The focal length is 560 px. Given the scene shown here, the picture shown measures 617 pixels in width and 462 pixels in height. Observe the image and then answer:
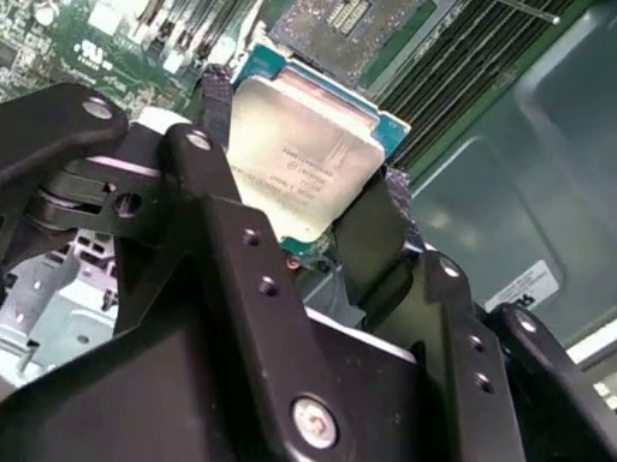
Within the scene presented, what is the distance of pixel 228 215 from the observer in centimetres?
8.6

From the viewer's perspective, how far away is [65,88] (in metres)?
0.098

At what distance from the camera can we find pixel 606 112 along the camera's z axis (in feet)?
0.768

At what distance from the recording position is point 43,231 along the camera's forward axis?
0.095 meters

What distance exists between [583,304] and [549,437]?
0.109m

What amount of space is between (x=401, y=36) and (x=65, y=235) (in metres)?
0.214

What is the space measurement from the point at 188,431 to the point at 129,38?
24.4 centimetres

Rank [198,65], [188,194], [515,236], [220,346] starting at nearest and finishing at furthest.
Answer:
1. [220,346]
2. [188,194]
3. [515,236]
4. [198,65]

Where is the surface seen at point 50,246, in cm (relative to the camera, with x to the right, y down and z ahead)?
(-4.5, 0.3, 9.5)

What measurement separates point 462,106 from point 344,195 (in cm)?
16.3

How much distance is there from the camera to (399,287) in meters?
0.126

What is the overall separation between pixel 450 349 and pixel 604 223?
145mm

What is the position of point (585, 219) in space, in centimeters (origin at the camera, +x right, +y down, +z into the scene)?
(10.2, -0.5, 21.8)

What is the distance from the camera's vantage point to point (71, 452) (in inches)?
2.09

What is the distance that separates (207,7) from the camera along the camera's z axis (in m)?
0.252

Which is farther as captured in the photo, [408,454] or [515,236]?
[515,236]

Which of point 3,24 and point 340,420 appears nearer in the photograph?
point 340,420

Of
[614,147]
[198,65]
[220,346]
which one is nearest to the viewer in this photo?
[220,346]

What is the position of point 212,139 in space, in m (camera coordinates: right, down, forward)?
(-0.019, -0.018, 0.110)

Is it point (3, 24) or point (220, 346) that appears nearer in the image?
point (220, 346)

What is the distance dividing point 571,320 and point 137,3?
22.3 cm

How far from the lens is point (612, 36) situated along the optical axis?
25.3cm

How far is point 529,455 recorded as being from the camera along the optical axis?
0.104 m
